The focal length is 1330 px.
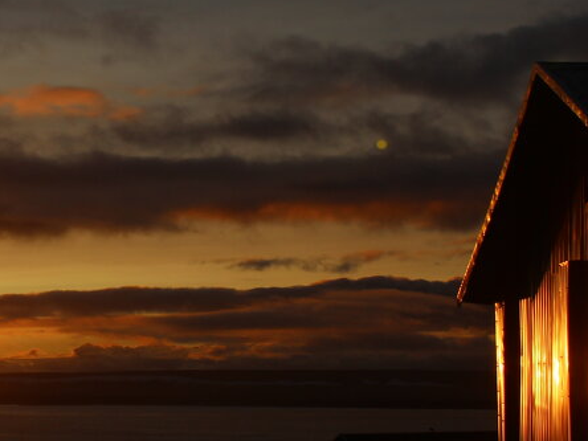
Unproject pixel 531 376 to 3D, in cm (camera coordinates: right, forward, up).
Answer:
(281, 1634, -187)

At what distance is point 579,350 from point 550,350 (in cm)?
113

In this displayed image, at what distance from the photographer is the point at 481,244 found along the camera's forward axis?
16762mm

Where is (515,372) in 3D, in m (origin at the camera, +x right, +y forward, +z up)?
(2.78, 17.29, -1.93)

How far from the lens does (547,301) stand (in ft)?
51.8

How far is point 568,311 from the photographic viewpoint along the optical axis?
1441cm

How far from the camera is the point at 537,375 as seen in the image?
52.9 ft

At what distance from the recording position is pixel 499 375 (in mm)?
17856

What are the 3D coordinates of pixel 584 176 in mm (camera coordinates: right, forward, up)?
(3032, 14516, 454)

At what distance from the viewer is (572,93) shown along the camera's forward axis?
12.7 m

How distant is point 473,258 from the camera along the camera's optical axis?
1697cm

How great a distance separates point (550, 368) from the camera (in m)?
15.5

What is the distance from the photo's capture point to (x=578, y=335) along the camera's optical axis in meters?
14.4
